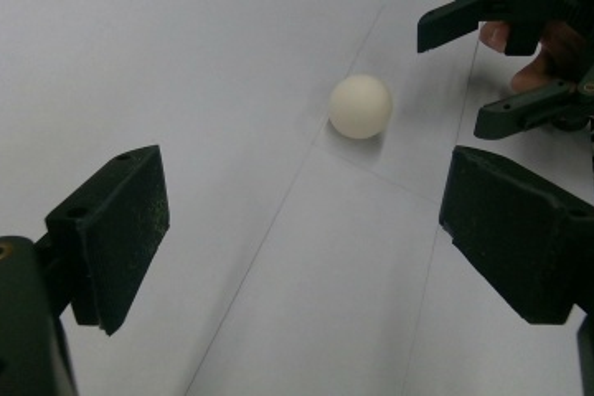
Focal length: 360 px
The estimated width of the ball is 0.04 metres.
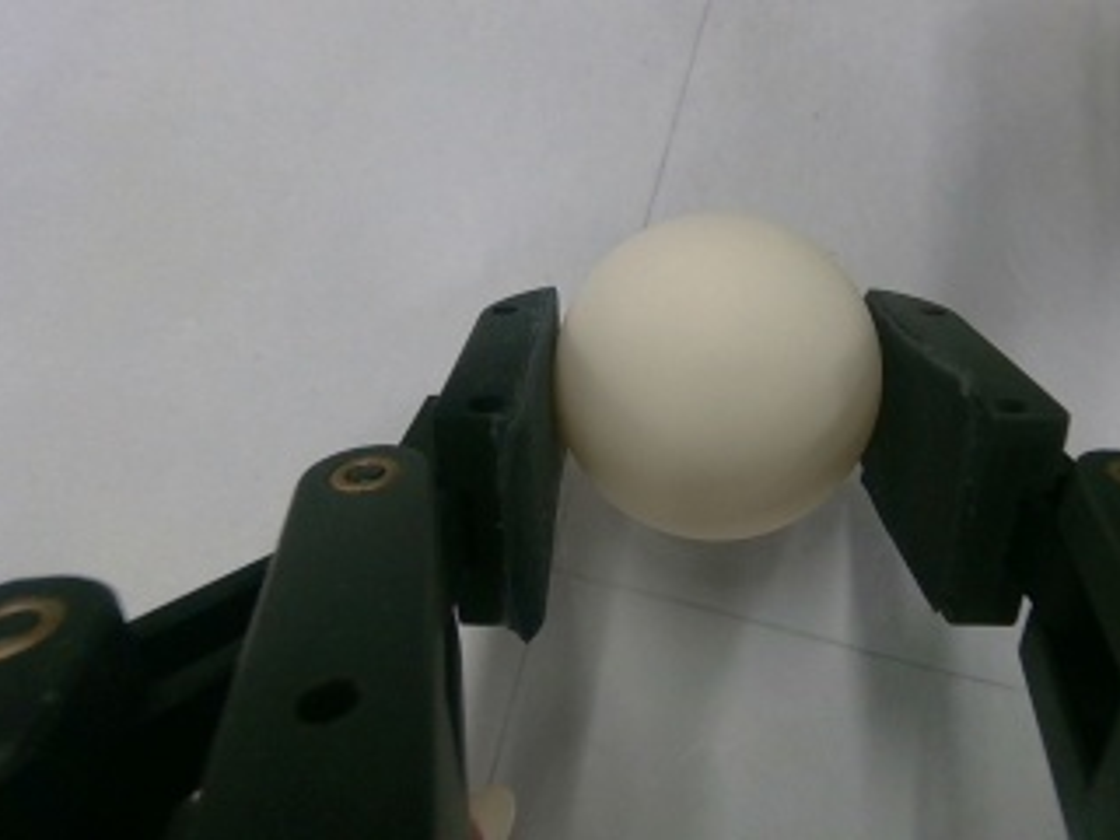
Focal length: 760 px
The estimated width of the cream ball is 0.03 metres.
